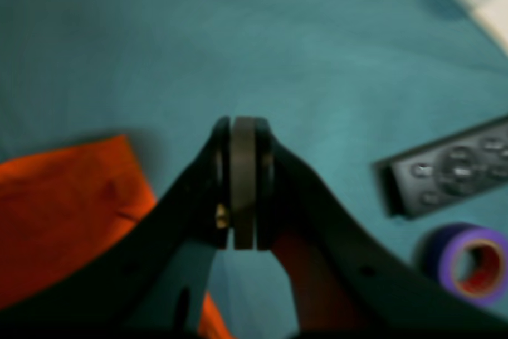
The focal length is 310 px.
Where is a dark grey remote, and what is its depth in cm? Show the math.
Pixel: (488, 156)
Edge pixels: (481, 124), (503, 184)
Size in pixels = √((503 − 481)² + (184 − 124)²) = 64 px
Actual size ≈ 4.0 cm
Depth = focal length × actual size ÷ size in pixels = 310 × 4.0 ÷ 64 = 19.4 cm
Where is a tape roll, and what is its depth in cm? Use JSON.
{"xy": [474, 262], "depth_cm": 20.3}
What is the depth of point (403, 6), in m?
0.18
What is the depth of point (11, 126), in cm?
16.0
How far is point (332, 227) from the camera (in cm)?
6.8
